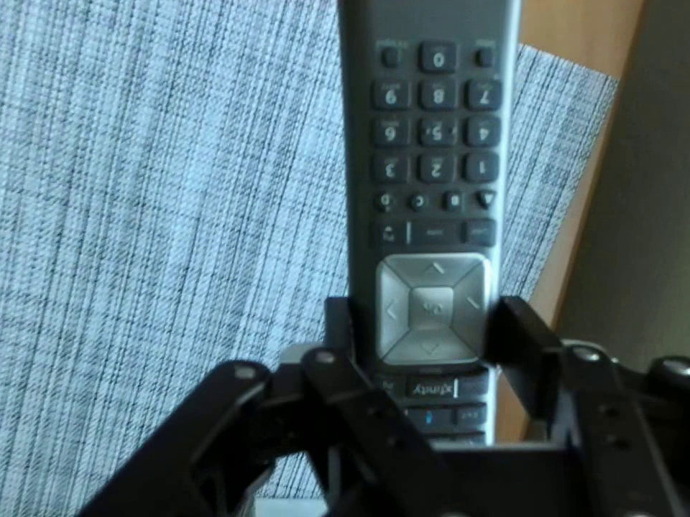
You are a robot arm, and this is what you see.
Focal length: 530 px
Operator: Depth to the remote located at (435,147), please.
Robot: 14.7 centimetres
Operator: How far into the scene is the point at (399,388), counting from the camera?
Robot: 16.0 centimetres
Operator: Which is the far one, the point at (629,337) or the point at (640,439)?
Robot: The point at (629,337)
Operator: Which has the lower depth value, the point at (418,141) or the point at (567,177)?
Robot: The point at (418,141)
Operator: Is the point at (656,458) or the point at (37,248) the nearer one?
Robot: The point at (656,458)
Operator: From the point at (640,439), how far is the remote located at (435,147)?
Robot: 8.8 centimetres
